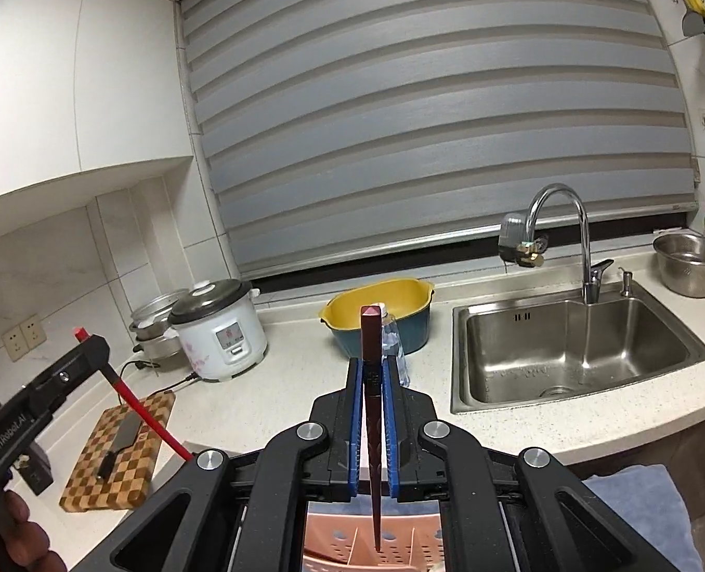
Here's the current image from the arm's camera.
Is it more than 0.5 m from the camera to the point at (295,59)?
yep
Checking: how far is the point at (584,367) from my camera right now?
0.718 m
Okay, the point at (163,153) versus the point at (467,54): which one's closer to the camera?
the point at (467,54)
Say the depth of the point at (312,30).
0.758 m
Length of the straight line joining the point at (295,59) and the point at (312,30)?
0.111 m
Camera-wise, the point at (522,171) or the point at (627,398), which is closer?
the point at (627,398)
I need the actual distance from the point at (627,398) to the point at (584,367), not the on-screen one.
0.416 m
